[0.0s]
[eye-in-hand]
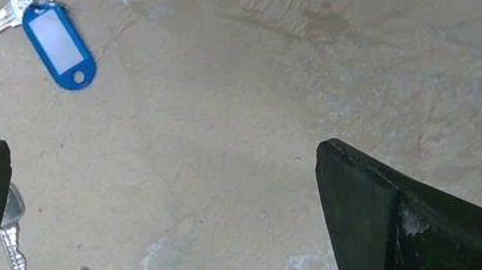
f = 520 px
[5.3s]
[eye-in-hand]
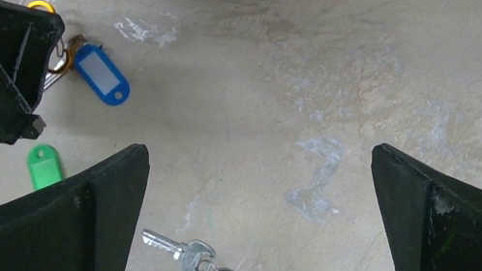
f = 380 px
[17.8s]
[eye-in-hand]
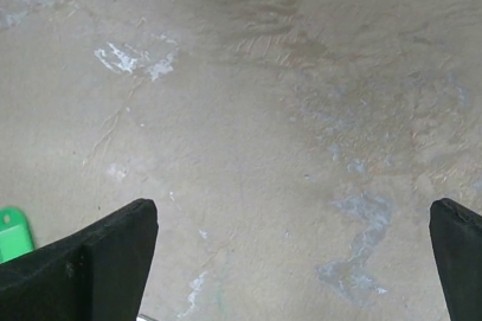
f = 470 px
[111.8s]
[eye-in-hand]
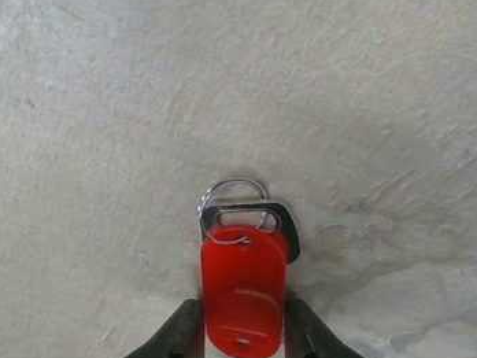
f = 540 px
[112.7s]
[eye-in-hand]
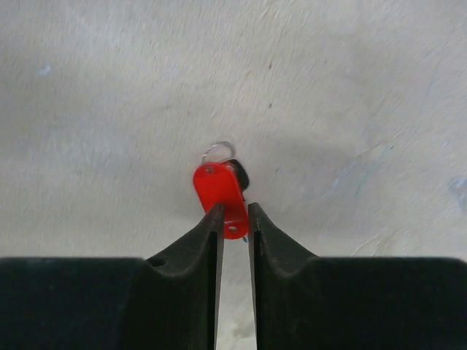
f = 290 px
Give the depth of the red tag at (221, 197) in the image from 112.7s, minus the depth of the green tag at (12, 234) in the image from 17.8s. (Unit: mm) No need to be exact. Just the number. -108
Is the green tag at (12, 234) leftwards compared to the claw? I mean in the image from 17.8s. yes
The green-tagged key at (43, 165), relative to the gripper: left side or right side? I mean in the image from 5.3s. left
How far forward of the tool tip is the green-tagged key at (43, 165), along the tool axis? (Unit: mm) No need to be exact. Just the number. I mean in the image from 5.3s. 57
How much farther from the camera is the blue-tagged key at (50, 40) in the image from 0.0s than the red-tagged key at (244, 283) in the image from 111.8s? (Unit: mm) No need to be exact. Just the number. 119
